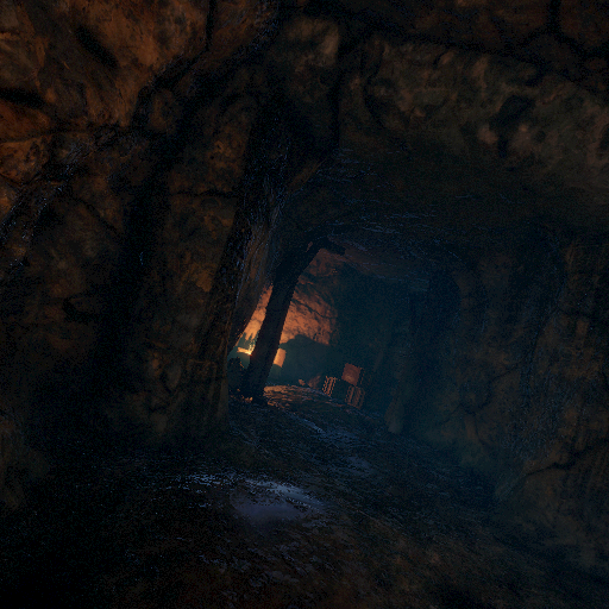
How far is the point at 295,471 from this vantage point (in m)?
4.71

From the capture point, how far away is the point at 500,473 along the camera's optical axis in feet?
22.6

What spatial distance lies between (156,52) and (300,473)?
15.3ft

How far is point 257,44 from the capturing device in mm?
4256

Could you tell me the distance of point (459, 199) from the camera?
6.29m

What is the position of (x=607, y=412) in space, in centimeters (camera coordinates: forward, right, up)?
(489, 371, -134)

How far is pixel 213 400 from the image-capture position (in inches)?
192

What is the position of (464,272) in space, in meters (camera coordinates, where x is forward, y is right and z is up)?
(8.92, 3.60, 0.69)

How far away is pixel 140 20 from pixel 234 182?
173 centimetres

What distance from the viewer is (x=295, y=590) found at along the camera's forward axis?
93.8 inches

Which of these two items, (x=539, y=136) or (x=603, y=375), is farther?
(x=603, y=375)

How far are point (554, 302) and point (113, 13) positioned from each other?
7.06 metres

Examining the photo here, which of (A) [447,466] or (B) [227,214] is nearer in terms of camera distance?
(B) [227,214]

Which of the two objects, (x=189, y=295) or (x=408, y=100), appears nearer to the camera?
(x=189, y=295)

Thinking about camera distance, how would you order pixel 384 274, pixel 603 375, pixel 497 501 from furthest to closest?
pixel 384 274 > pixel 497 501 > pixel 603 375

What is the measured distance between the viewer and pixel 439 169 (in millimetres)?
5523

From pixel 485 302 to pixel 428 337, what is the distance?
6.93 ft

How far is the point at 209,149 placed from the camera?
4.43 metres

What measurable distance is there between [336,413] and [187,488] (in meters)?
7.10

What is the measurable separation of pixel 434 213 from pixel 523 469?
4.34 meters

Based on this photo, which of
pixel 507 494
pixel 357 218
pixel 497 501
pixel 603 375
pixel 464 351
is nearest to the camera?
pixel 603 375

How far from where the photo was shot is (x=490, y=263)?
780 cm

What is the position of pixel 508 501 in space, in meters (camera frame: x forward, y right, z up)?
(5.42, 2.85, -2.77)
